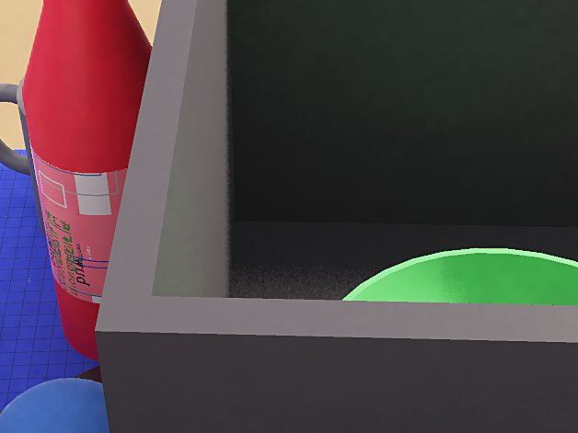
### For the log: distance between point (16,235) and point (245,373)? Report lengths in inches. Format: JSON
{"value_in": 14.7}

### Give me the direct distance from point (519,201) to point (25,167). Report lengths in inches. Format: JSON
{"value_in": 10.5}

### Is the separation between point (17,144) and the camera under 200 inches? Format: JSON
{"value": true}

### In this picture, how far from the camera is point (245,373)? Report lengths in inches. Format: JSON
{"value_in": 9.7}

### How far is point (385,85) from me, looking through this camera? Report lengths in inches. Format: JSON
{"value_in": 21.3}

